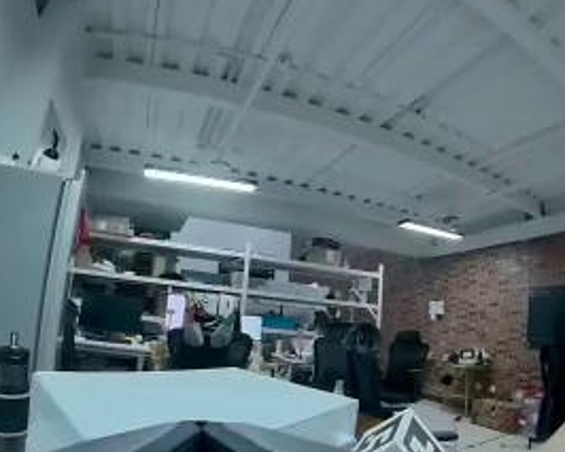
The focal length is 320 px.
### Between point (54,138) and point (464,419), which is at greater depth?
point (464,419)

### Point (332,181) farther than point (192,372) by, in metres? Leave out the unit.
3.66

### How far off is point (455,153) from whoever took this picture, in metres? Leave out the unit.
3.38

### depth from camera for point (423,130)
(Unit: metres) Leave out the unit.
3.05

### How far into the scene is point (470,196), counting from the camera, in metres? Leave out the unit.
4.25

